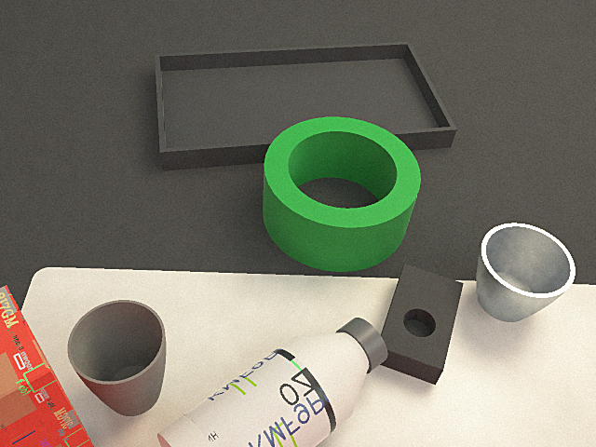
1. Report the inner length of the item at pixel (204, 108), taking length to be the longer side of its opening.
Roughly 23.2 centimeters.
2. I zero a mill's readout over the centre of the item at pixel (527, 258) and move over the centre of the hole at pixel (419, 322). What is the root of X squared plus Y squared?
Roughly 7.4 centimeters.
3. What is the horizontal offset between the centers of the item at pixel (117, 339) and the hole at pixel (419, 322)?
Roughly 17.4 centimeters.
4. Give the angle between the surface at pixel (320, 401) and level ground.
Roughly 39°.
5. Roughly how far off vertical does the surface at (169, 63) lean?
Roughly 0°.
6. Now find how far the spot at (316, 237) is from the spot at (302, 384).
Roughly 11.5 centimeters.
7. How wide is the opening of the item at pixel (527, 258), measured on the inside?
Roughly 5.2 centimeters.
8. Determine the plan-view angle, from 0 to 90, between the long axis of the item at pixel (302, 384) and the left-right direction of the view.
Roughly 40°.
